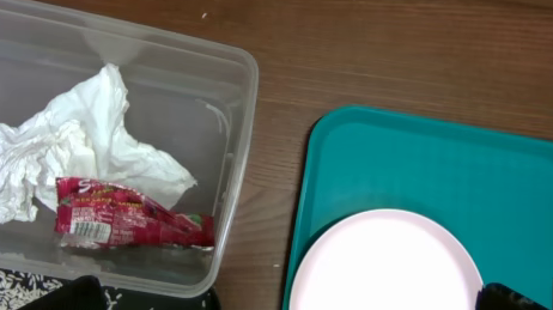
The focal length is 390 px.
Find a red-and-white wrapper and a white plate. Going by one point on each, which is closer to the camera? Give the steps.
Red-and-white wrapper: at (108, 217), depth ≈ 32.8 cm
White plate: at (388, 280), depth ≈ 37.3 cm
Compare the depths: 32.8 < 37.3
Closer to the camera: red-and-white wrapper
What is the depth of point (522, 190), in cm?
40.8
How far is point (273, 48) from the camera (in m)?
0.41
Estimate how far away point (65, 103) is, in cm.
34.3
